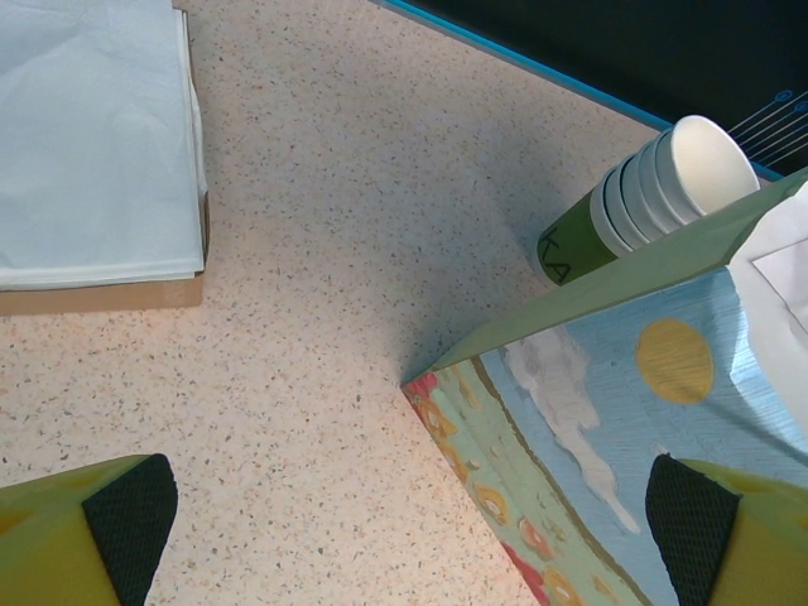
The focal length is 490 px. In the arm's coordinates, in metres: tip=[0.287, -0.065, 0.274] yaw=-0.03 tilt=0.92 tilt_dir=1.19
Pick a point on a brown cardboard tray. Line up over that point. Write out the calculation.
Brown cardboard tray: pixel (101, 297)
Going straight down, the gripper lands at: (244, 488)
Offset right in the picture ≈ -0.101 m
Offset up in the picture ≈ 0.106 m
Picture right, in the arm's axes = (cos(yaw), sin(yaw)) = (cos(-0.03), sin(-0.03)) = (1.000, -0.030)
Picture up, in the arm's axes = (-sin(yaw), cos(yaw)) = (0.030, 1.000)
Move = offset right · picture right + offset up · picture up = -0.101 · (1.000, -0.030) + 0.106 · (0.030, 1.000) = (-0.098, 0.109) m
Goal = tip + move = (0.287, -0.065) + (-0.098, 0.109) = (0.189, 0.044) m
Length of the move = √((-0.098)² + 0.109²) = 0.147 m
Lined up to begin with (within 0.02 m)? 0.147 ≥ 0.02, so no
